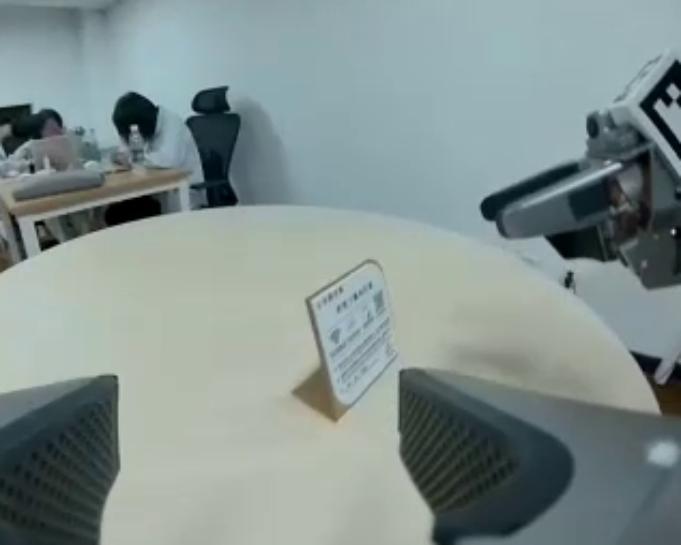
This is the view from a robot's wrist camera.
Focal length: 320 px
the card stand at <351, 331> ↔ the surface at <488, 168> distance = 1.36 metres
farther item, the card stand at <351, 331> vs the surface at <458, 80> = The surface at <458, 80>
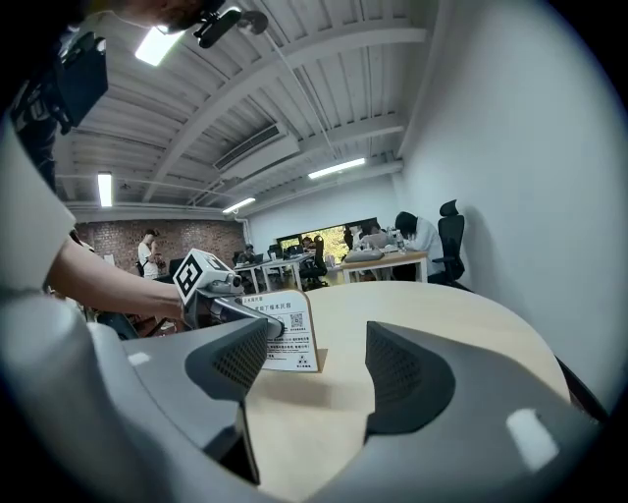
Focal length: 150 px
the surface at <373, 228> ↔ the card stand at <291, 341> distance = 2.22 metres
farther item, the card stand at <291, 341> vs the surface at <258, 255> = The surface at <258, 255>
